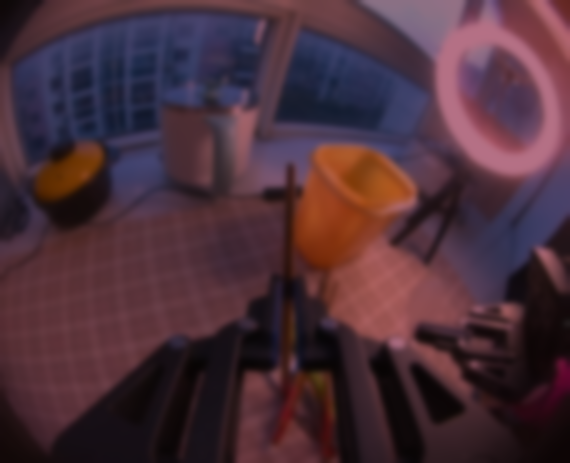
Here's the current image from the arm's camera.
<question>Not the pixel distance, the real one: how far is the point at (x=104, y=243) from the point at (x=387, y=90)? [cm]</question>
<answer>94.4 centimetres</answer>
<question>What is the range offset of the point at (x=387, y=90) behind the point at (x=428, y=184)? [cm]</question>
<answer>14.0 centimetres</answer>
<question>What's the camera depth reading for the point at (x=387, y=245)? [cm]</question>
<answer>38.4 centimetres</answer>
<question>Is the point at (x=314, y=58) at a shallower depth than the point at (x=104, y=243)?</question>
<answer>no</answer>
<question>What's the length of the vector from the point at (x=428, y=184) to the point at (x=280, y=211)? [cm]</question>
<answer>44.5 centimetres</answer>
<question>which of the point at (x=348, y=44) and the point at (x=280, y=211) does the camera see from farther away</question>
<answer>the point at (x=348, y=44)</answer>
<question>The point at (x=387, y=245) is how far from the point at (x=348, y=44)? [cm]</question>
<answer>53.8 centimetres</answer>
